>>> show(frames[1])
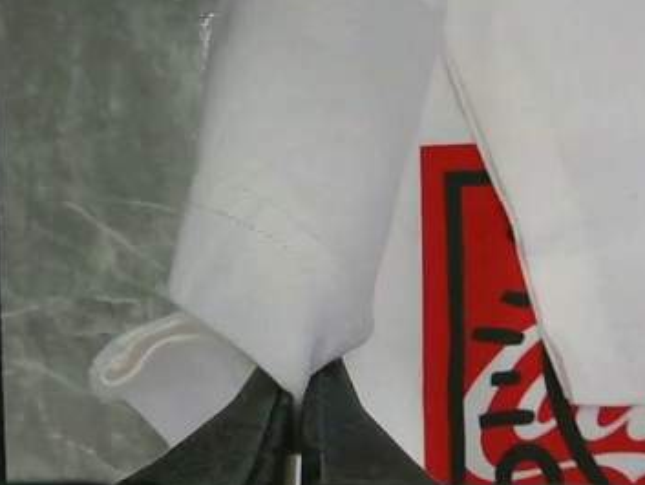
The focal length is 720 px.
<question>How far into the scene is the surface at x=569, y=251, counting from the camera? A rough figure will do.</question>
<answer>I'd say 28 centimetres.</answer>
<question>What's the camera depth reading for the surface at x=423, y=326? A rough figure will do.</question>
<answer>29 centimetres, roughly.</answer>
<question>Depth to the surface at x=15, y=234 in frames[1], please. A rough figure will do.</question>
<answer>Around 31 centimetres.</answer>
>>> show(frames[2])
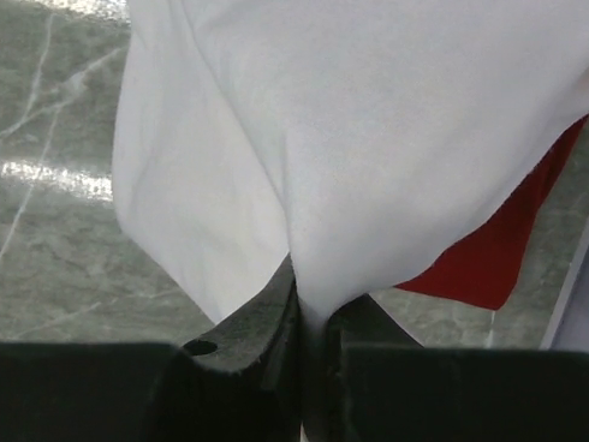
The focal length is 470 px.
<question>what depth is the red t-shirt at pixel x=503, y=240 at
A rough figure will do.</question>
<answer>Looks like 29 centimetres.</answer>
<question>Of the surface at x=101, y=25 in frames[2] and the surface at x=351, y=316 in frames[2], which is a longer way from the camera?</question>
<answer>The surface at x=101, y=25 in frames[2] is farther.</answer>
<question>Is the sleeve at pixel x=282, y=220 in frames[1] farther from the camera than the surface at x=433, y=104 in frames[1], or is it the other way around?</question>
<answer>The surface at x=433, y=104 in frames[1] lies farther out.</answer>
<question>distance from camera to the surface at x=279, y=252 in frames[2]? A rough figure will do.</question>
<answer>The surface at x=279, y=252 in frames[2] sits about 18 centimetres away.</answer>
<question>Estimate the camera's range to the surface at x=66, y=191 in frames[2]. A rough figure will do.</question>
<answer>That's 36 centimetres.</answer>
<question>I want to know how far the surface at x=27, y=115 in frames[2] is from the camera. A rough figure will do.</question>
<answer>Close to 35 centimetres.</answer>
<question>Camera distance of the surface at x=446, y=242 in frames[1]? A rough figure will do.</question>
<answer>Roughly 29 centimetres.</answer>
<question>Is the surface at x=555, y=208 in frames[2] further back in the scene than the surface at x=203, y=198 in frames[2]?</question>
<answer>yes</answer>
